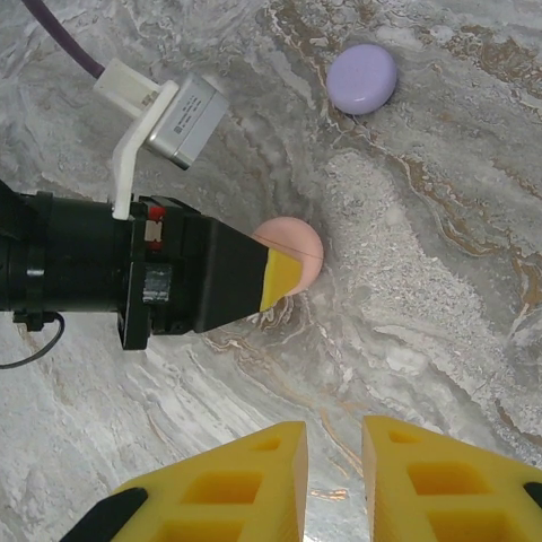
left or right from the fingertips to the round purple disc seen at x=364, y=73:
Right
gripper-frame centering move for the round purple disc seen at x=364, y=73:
2.2 cm to the right; 6.2 cm up
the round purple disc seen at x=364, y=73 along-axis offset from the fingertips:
25.6 cm
